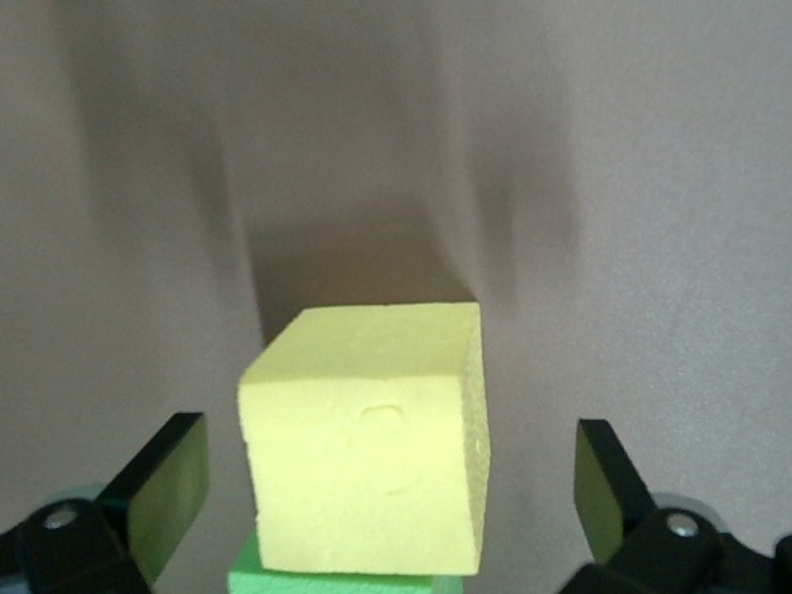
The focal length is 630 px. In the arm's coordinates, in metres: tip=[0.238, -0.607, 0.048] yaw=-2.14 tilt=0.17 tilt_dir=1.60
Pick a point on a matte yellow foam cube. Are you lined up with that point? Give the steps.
Matte yellow foam cube: at (365, 417)
Spot straight below the gripper: (393, 450)
Gap right in the image ≈ -0.004 m
Gap up in the image ≈ 0.015 m
Image right, in the arm's axes = (cos(yaw), sin(yaw)) = (cos(-2.14), sin(-2.14)) = (-0.539, -0.842)
Image up, in the arm's axes = (-sin(yaw), cos(yaw)) = (0.842, -0.539)
Move = gap right × image right + gap up × image up = -0.004 × (-0.539, -0.842) + 0.015 × (0.842, -0.539) = (0.015, -0.005) m
Goal = tip + move = (0.238, -0.607) + (0.015, -0.005) = (0.253, -0.612) m
Length of the move = √(0.015² + (-0.005)²) = 0.016 m
Lined up (within 0.02 m)? 0.016 < 0.02, so yes
